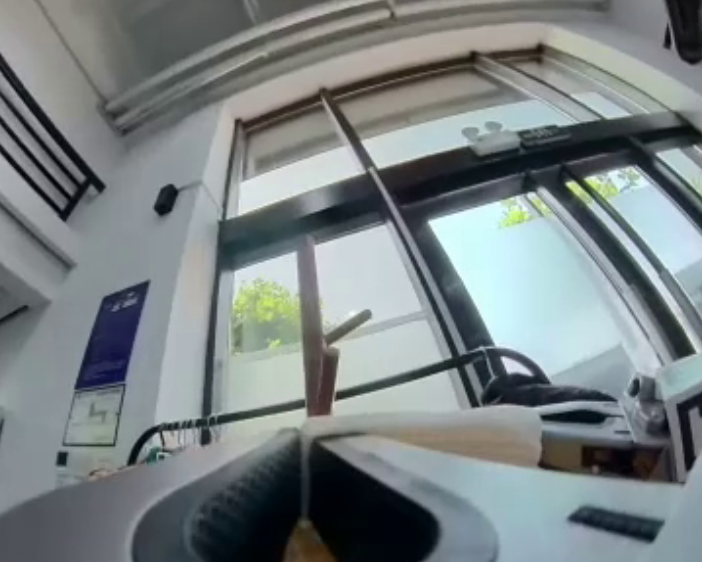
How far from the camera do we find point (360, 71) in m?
2.84

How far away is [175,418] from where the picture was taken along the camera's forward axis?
0.81 m

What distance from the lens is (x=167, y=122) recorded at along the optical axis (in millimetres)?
2670

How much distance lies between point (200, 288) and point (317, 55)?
2840 millimetres

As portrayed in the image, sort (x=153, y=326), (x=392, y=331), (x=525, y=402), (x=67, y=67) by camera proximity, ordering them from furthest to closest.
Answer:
(x=67, y=67) → (x=392, y=331) → (x=153, y=326) → (x=525, y=402)

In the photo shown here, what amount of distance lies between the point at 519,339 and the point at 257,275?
1260mm

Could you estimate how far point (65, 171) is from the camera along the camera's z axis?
167.0cm

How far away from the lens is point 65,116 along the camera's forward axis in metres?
1.72

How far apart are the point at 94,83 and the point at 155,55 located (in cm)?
83.2

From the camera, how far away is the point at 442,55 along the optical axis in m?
2.89

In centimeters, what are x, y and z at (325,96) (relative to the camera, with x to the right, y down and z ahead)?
(-21.4, -188.4, 273.3)

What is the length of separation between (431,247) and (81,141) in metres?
3.11

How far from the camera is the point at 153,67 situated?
261.4cm

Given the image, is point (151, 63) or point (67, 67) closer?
point (67, 67)

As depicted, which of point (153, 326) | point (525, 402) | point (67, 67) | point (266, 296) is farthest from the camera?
point (67, 67)

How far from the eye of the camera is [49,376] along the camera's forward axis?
901 millimetres

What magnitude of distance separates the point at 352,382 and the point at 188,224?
3.494 feet

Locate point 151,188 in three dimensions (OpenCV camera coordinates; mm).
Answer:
(-1333, -641, 1672)

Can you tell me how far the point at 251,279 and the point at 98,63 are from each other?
3286 millimetres

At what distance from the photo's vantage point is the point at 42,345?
3.393 ft

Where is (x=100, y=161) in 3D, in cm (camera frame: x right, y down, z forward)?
(-240.3, -120.7, 215.0)

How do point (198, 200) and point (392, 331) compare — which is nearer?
point (392, 331)
